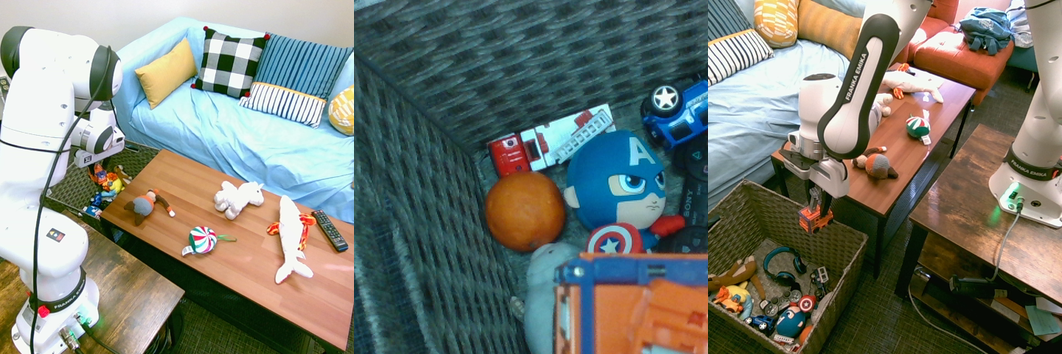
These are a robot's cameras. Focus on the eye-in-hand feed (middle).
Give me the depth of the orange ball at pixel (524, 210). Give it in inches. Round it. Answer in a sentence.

Measured from the camera, the orange ball at pixel (524, 210) is 14 in away.

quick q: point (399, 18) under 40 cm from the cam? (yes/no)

Yes.

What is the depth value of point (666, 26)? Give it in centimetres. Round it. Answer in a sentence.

Seen from the camera, point (666, 26) lies at a depth of 32 cm.

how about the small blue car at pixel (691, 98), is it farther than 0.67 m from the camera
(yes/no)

No.

